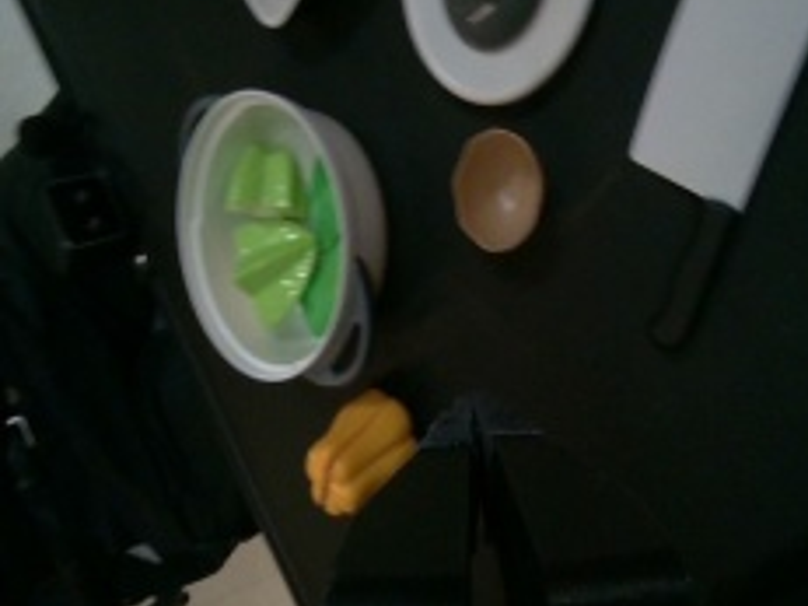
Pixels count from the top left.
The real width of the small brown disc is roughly 2 inches.
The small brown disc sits 11 inches from the camera.
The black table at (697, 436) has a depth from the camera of 11 inches.
